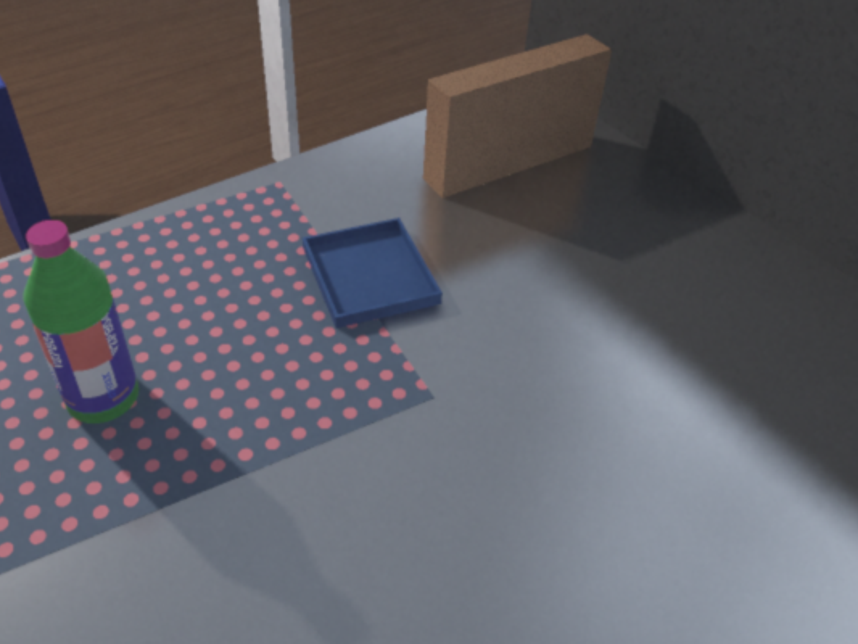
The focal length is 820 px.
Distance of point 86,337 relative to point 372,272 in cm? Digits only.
31.9

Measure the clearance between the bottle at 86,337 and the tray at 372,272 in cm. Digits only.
19.6

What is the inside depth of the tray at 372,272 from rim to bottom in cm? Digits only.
1.2

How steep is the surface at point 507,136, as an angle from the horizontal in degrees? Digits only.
90

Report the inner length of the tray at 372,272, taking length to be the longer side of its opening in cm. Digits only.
12.2

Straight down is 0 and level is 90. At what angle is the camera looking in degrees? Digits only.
44

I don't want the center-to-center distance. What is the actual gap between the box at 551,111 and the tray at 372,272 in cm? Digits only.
7.8

